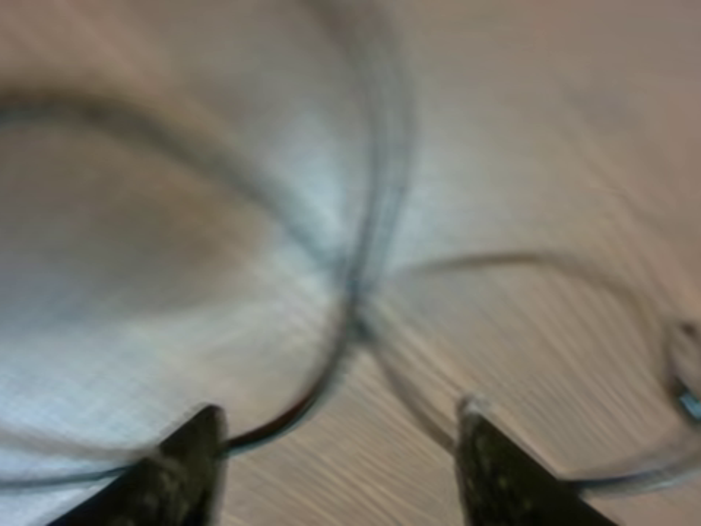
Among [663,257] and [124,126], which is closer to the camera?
[124,126]

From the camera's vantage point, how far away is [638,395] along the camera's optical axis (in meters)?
0.249

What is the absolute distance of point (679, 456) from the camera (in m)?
0.280

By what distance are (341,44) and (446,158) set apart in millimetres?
53

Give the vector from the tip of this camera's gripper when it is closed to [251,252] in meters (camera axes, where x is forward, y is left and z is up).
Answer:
(0.064, 0.031, 0.038)

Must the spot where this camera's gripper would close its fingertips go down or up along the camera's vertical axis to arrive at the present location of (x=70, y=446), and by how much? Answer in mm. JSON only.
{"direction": "down", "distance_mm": 29}

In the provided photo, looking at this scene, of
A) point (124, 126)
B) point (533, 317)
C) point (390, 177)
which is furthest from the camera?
point (533, 317)

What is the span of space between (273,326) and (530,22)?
13.9cm

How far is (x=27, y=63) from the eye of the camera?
4.85 inches

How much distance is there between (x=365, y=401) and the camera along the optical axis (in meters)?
0.195

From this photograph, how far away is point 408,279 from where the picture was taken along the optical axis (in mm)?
182

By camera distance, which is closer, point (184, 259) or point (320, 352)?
point (184, 259)

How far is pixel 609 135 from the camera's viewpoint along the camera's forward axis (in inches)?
7.41

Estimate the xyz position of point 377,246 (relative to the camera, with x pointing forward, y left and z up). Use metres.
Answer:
(0.173, -0.010, 0.006)

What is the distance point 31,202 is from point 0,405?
0.223 feet

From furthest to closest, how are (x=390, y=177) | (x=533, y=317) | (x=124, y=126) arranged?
(x=533, y=317)
(x=390, y=177)
(x=124, y=126)

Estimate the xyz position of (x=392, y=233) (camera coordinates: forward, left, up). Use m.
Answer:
(0.173, -0.015, 0.011)

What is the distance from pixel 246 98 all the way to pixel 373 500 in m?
0.179

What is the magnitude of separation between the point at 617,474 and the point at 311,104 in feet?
0.863

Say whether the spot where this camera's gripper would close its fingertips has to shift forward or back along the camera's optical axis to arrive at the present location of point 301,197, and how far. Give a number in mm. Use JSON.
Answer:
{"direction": "forward", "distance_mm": 63}

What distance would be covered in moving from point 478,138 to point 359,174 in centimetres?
4.6

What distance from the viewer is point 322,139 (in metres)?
0.154

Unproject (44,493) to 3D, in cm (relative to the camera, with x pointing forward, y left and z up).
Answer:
(16.4, 10.7, -8.1)

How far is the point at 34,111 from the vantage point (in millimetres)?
127

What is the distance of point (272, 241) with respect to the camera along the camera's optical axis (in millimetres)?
160

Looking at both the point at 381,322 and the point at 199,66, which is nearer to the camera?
the point at 199,66

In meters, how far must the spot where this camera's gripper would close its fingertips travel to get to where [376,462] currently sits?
0.125
